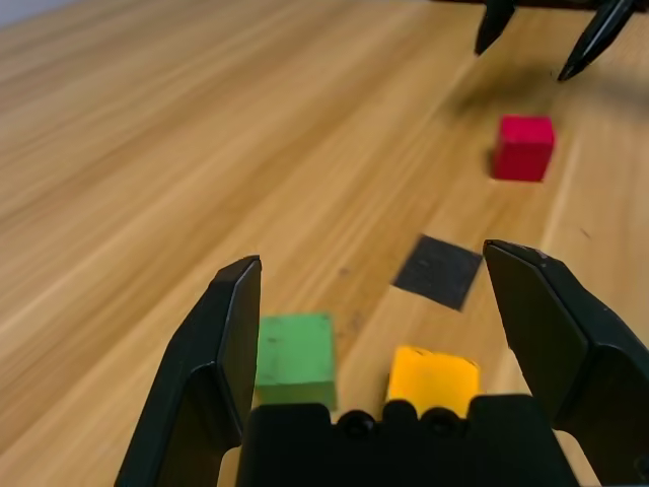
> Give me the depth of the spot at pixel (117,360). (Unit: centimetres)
Around 24.8 centimetres.
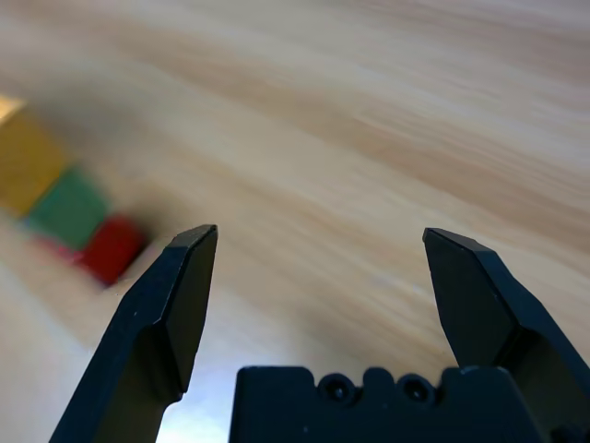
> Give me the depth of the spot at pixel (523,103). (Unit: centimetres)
Around 27.4 centimetres.
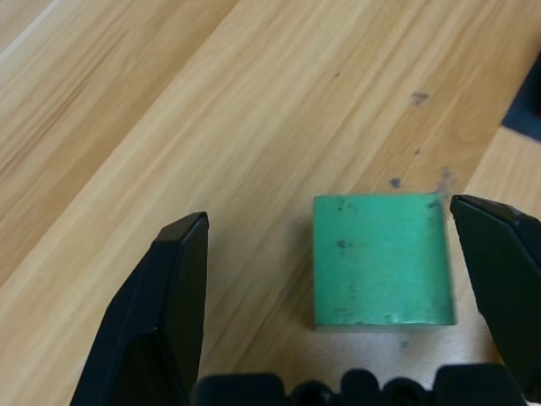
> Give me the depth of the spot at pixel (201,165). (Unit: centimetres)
Around 19.1 centimetres.
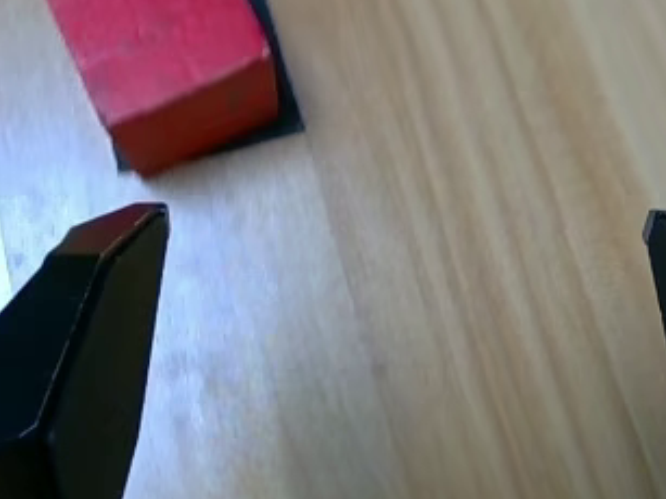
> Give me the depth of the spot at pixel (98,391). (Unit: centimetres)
Around 9.7 centimetres.
